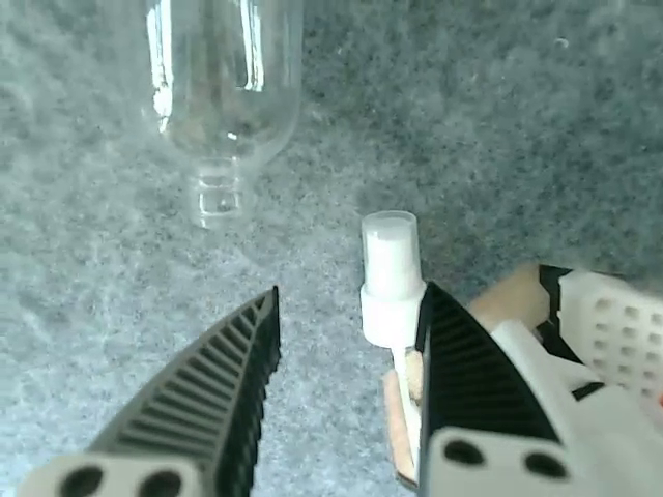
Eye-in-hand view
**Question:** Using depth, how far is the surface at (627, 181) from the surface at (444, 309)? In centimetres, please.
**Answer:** 8.9 cm

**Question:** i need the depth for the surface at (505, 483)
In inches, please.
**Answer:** 2.7 in

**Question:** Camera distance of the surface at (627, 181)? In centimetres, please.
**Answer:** 15.7 cm

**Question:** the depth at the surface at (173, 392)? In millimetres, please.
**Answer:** 94 mm

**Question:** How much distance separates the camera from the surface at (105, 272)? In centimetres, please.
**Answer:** 16.6 cm

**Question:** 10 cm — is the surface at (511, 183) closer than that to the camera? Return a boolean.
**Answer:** false

